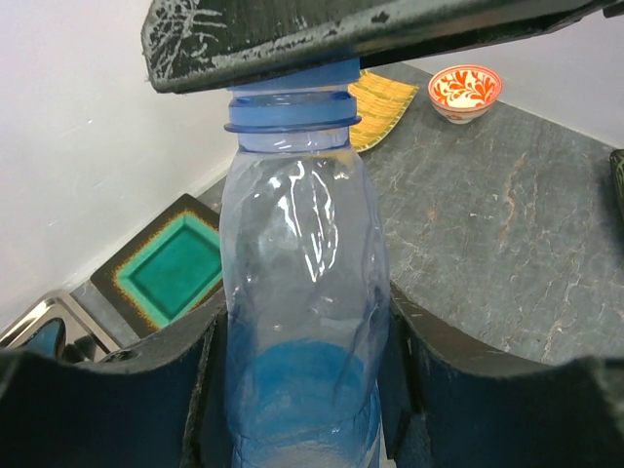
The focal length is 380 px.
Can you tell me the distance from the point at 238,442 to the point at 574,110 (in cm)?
73.5

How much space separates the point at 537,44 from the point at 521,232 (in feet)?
1.06

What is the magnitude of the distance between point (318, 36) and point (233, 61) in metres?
0.02

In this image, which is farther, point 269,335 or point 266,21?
point 269,335

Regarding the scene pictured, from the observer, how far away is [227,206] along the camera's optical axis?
96 mm

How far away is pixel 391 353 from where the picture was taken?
0.351ft

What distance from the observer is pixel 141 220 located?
0.67 metres

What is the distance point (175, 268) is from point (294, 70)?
1.850 feet

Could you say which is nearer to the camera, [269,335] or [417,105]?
[269,335]

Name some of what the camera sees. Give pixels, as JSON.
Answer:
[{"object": "blue-tinted clear plastic bottle", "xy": [301, 253]}]

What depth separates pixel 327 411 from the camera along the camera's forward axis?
0.294 ft

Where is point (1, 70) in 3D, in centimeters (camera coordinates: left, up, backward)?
(36.8, 19.2, -44.0)

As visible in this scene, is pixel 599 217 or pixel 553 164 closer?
pixel 599 217

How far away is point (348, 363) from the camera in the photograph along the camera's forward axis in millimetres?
90

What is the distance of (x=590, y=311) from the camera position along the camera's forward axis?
1.462 ft

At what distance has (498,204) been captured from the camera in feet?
1.81

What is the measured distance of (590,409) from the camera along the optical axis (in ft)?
0.12

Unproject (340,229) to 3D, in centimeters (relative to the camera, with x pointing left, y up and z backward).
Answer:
(-0.6, 0.1, -9.2)
